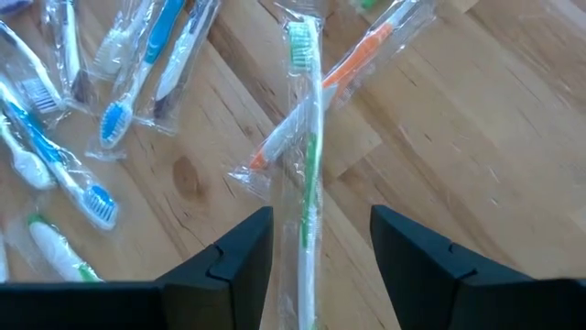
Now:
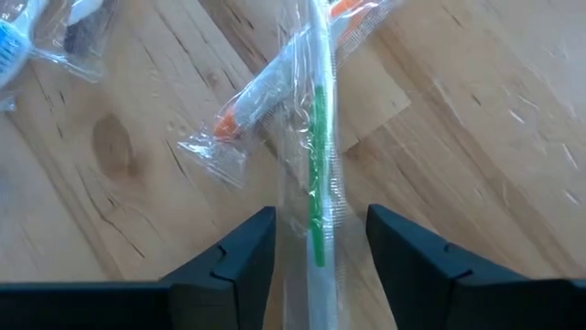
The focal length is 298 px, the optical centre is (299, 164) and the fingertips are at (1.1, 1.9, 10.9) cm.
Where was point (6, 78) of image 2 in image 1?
[120, 137]
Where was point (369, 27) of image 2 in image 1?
[351, 91]
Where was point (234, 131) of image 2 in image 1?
[263, 165]
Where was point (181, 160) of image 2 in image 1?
[230, 185]
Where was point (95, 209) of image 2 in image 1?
[176, 220]
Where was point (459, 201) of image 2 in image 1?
[417, 206]
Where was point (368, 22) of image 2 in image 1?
[350, 88]
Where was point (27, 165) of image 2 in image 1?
[133, 192]
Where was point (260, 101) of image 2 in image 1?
[279, 144]
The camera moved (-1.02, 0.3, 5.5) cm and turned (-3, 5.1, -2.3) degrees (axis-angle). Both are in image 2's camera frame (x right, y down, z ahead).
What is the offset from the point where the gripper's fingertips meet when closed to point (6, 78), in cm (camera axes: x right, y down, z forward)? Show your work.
Match in image 1: (120, 137)
Lens distortion: small
Without the rotation = (120, 137) rotated by (3, -5.1, 2.3) degrees = (82, 111)
Parallax in x = 82 - 6 = 76 px
Pixels from centre = 82 - 299 = -217 px
Depth = (focal length · move right - pixels from centre · move ahead) / parallax = (298 · (-1.02) - (-217) · 5.5) / 76 = (-303.96 - (-1193.5)) / 76 = 889.54 / 76 = 11.7 cm
Right of the camera ≈ -11.7 cm
Down from the camera ≈ -3.4 cm
From the fingertips = (right, down, depth) - fingertips = (-11.7, -3.4, 11.7) - (1.1, 1.9, 10.9) = (-12.8, -5.3, 0.8) cm
Between the fingers? no
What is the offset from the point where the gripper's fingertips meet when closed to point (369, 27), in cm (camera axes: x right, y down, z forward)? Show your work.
Match in image 1: (351, 91)
Lens distortion: small
Without the rotation = (351, 91) rotated by (3, -5.1, 2.3) degrees = (328, 77)
Parallax in y = 77 - 27 = 50 px
Pixels from centre = 77 - 164 = -87 px
Depth = (focal length · move down - pixels from centre · move ahead) / parallax = (298 · 0.3 - (-87) · 5.5) / 50 = (89.4 - (-478.5)) / 50 = 567.9 / 50 = 11.4 cm
Right of the camera = (x - centre x) · depth / focal length = (369 - 299) · 11.4 / 298 = 2.7 cm
Down from the camera = (y - centre y) · depth / focal length = (27 - 164) · 11.4 / 298 = -5.2 cm
From the fingertips = (right, down, depth) - fingertips = (2.7, -5.2, 11.4) - (1.1, 1.9, 10.9) = (1.6, -7.1, 0.5) cm
Between the fingers? no
